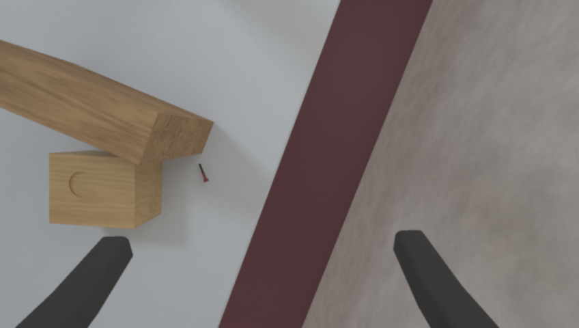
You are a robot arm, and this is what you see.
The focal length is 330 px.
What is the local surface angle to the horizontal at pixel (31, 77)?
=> 0 deg
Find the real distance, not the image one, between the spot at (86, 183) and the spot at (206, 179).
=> 14 cm
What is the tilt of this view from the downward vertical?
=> 5 deg
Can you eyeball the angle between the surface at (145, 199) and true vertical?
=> 0 deg
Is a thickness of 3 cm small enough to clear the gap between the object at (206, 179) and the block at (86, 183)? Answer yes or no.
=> yes
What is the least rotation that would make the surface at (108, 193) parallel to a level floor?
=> 0 deg
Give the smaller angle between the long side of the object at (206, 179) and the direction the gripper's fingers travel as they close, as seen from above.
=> 70 deg
